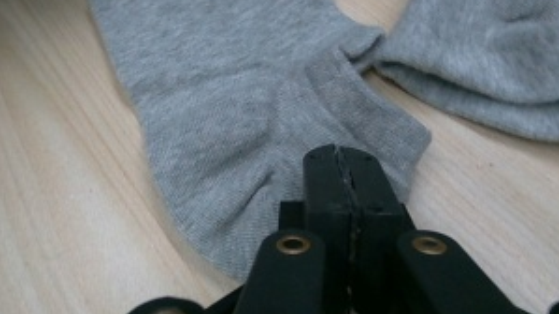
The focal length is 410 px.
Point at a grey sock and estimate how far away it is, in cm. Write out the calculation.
Pixel: (238, 47)
Endpoints: (142, 125), (353, 24)
Apparent span = √((353 - 142)² + (125 - 24)²) = 234 px
Real span ≈ 7.4 cm
Distance = focal length × real span / apparent span = 410 × 7.4 / 234 = 13.0 cm
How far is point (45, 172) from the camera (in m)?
0.124
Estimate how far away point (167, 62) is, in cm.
12.8
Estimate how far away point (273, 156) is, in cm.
10.4
